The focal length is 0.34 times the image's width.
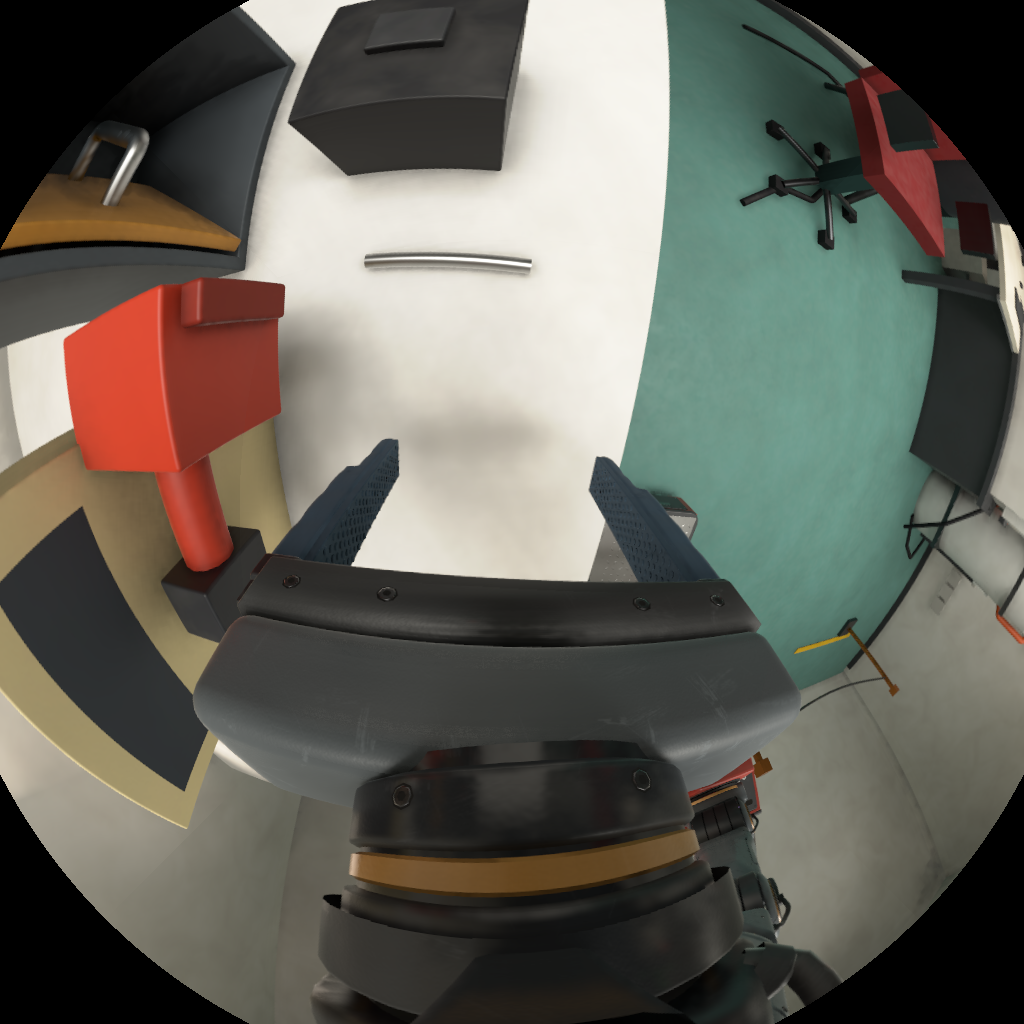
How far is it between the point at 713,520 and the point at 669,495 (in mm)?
295

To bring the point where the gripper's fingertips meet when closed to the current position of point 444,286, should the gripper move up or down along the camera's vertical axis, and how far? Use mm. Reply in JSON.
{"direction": "up", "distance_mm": 136}

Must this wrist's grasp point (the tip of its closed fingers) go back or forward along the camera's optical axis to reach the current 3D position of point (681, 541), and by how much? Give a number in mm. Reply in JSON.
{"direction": "back", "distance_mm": 80}

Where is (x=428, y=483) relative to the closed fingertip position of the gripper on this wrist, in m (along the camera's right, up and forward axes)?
(-0.062, -0.004, 0.084)

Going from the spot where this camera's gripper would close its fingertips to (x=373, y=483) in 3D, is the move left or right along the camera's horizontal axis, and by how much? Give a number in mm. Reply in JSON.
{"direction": "left", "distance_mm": 54}

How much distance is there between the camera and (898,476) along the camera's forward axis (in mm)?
1314

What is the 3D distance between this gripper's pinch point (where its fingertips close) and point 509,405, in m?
0.078

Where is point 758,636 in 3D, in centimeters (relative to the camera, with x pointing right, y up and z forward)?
(6.1, -3.1, 6.7)

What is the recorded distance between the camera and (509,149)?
15.6 centimetres

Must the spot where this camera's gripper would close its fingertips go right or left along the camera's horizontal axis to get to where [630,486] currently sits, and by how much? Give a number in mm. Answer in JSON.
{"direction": "right", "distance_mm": 69}

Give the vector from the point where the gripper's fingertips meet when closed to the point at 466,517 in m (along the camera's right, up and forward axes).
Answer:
(-0.032, -0.033, 0.103)

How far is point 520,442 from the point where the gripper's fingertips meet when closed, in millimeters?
78

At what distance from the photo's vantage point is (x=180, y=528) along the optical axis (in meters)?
0.113

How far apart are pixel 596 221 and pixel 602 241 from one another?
0.69 inches

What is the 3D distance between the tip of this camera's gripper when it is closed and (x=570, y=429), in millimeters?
96

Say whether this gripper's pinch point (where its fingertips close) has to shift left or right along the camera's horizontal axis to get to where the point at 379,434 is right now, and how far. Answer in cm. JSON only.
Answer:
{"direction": "left", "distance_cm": 10.0}

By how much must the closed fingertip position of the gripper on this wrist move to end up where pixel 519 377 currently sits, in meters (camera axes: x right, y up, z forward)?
(0.015, 0.074, 0.045)

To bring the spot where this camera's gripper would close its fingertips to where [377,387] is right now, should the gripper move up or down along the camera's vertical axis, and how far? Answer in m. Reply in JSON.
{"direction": "up", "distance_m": 0.069}

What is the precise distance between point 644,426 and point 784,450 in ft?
2.487

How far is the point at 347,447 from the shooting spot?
0.269 metres
